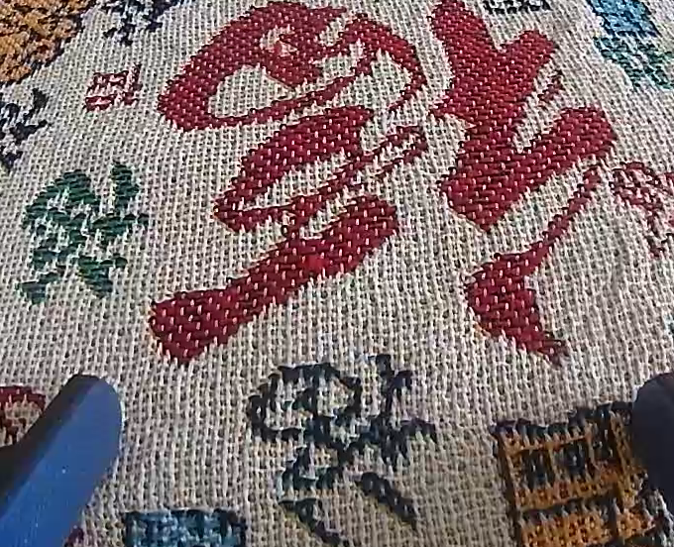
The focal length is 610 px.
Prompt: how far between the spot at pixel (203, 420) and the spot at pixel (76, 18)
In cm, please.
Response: About 15.2 cm apart.

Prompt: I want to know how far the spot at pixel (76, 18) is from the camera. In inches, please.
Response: Roughly 7.3 in.

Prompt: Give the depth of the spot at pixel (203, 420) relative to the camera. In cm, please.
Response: It's about 11.4 cm away.

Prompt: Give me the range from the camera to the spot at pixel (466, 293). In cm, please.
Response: About 12.4 cm.

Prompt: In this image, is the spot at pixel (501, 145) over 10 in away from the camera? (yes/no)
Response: No.

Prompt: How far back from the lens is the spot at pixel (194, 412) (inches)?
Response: The depth is 4.5 in.

